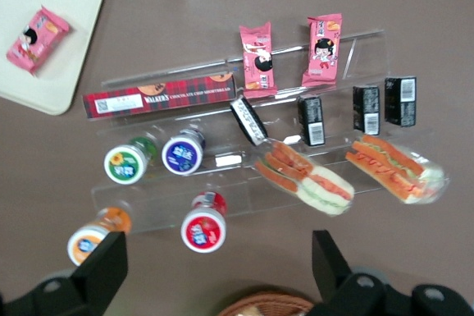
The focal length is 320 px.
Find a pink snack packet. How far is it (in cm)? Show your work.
Location: (46, 29)
Opposite edges: (18, 66), (57, 15)
Size in the image = √((57 - 18)² + (66 - 15)²) = 64 px
True size ≈ 11.4 cm
Distance = focal length × true size / size in the image = 320 × 11.4 / 64 = 57.0 cm
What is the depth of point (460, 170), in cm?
62.0
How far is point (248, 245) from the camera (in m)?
0.639
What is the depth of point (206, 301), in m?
0.656
